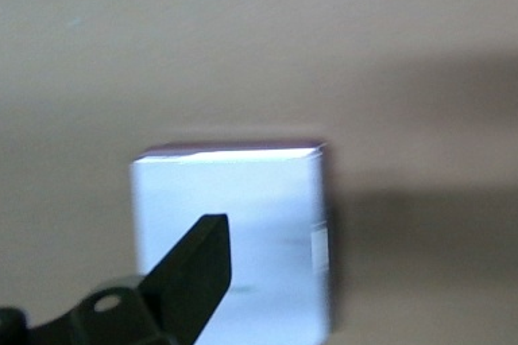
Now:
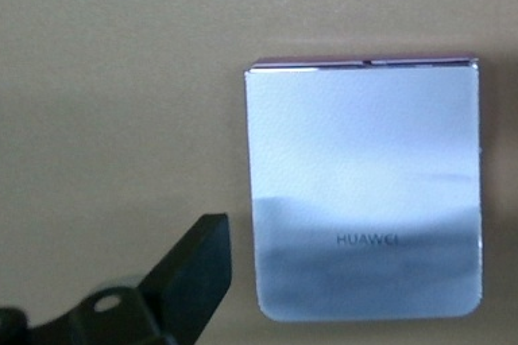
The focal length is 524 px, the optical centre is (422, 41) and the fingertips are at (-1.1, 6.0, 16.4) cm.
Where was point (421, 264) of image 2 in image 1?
[270, 310]
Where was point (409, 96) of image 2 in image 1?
[265, 176]
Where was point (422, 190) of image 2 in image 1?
[275, 251]
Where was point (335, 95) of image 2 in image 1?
[206, 177]
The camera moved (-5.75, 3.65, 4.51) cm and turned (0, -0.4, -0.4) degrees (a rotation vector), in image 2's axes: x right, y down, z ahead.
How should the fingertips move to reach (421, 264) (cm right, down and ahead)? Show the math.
Same point in image 1: (270, 310)
Lens distortion: small
Corrected for the turn = (270, 310) rotated by (0, 0.4, 0.4) degrees = (272, 308)
Parallax in x = 272 − 421 = -149 px
Pixels from centre = 272 − 422 = -150 px
Depth = (focal length × move right − pixels from centre × move ahead) ÷ parallax = (524 × (-5.75) − (-150) × 4.51) ÷ (-149) = (-3013 − (-676.5)) ÷ (-149) = -2336.5 ÷ (-149) = 15.7 cm
Right of the camera = (x − centre x) × depth ÷ focal length = (421 − 422) × 15.7 ÷ 524 = 0.0 cm
Down from the camera = (y − centre y) × depth ÷ focal length = (264 − 41) × 15.7 ÷ 524 = 6.7 cm
Offset = (right, down, depth) − fingertips = (0.0, 6.7, 15.7) − (-1.1, 6.0, 16.4) = (1.1, 0.7, -0.7) cm
Between the fingers? yes
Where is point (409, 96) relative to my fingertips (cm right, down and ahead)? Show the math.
Same point in image 1: (265, 176)
Lens distortion: small
Corrected for the turn = (265, 176) rotated by (0, 0.4, 0.4) degrees = (268, 175)
Parallax in x = 268 − 409 = -141 px
Pixels from centre = 268 − 422 = -154 px
Depth = (focal length × move right − pixels from centre × move ahead) ÷ parallax = (524 × (-5.75) − (-154) × 4.51) ÷ (-141) = (-3013 − (-694.54)) ÷ (-141) = -2318.46 ÷ (-141) = 16.4 cm
Right of the camera = (x − centre x) × depth ÷ focal length = (409 − 422) × 16.4 ÷ 524 = -0.4 cm
Down from the camera = (y − centre y) × depth ÷ focal length = (96 − 41) × 16.4 ÷ 524 = 1.7 cm
Offset = (right, down, depth) − fingertips = (-0.4, 1.7, 16.4) − (-1.1, 6.0, 16.4) = (0.7, -4.3, 0.0) cm
Between the fingers? no
